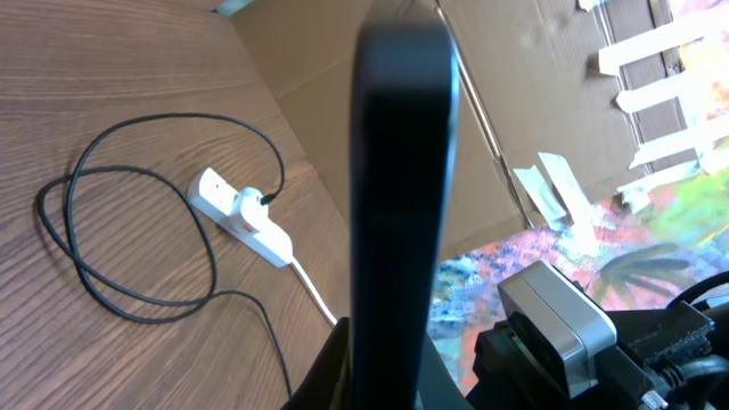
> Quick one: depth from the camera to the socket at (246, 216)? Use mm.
517 mm
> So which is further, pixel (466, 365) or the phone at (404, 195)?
Pixel (466, 365)
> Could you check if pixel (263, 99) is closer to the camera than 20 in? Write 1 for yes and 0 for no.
0
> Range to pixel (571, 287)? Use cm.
14.5 cm
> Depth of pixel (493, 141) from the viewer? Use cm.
93.1 cm
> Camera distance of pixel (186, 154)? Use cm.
53.3 cm
